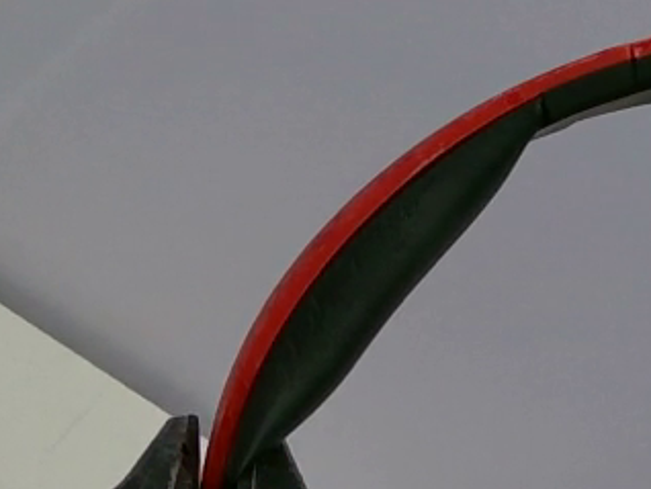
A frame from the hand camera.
Measured point to point, the headband at column 435, row 199 and point column 553, row 283 are 52 centimetres apart.
The headband at column 435, row 199 sits 12 centimetres from the camera.
The camera depth at point column 46, row 373 is 62 centimetres.
Measured from the camera, point column 553, row 283 is 62 centimetres away.
From the camera's viewpoint, the closer of point column 310, row 399 and point column 336, row 123 is point column 310, row 399.
Looking through the camera, point column 371, row 203 is about 12 centimetres away.
